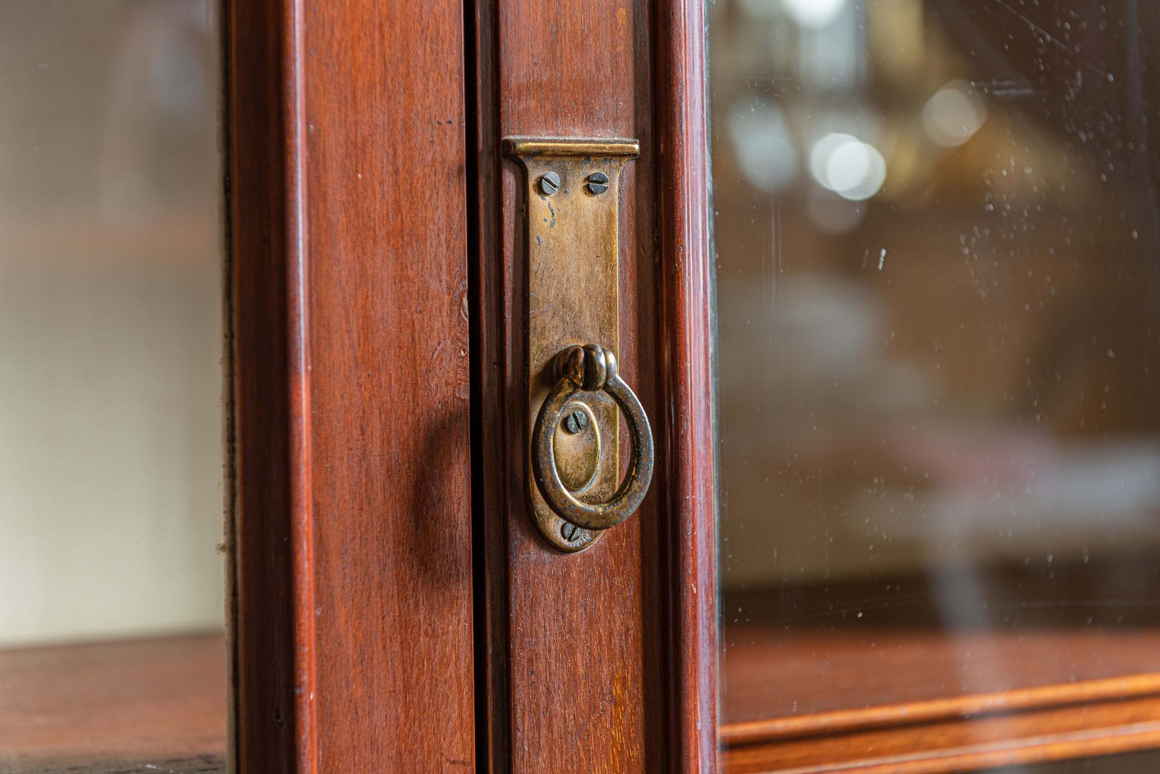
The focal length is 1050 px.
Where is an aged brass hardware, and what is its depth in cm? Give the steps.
Position in the image: (573, 319)
Edges: (569, 141), (576, 548)
Span in pixels = sqrt((576 - 569)^2 + (548 - 141)^2) = 407 px
Physical span: about 9.6 cm
Distance = focal length * physical span / span in pixels = 1050 * 9.6 / 407 = 24.8 cm
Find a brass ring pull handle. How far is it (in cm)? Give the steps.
Position in the image: (543, 451)
Edges: (584, 346), (598, 527)
Span in pixels = sqrt((598 - 584)^2 + (527 - 346)^2) = 182 px
Physical span: about 4.1 cm
Distance = focal length * physical span / span in pixels = 1050 * 4.1 / 182 = 23.7 cm
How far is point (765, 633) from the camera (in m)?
0.268
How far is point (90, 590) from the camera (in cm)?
23.6
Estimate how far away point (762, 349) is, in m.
0.267
